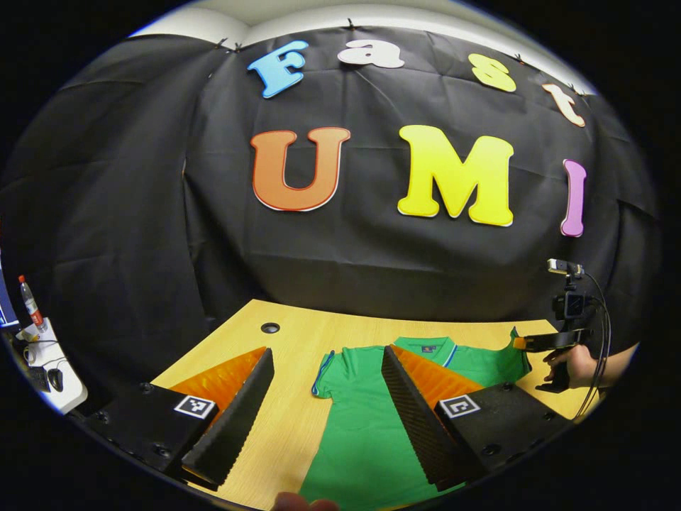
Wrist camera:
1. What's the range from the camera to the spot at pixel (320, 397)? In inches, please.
Approx. 13.4 in.
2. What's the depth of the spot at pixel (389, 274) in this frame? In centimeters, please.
Approx. 62.0 cm.
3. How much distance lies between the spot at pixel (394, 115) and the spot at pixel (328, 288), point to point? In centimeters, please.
Approx. 61.7 cm.
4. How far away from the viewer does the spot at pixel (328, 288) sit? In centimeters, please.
Approx. 66.5 cm.
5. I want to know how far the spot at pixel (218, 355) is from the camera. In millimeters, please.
Approx. 409 mm.
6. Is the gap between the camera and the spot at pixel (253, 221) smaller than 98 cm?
Yes.
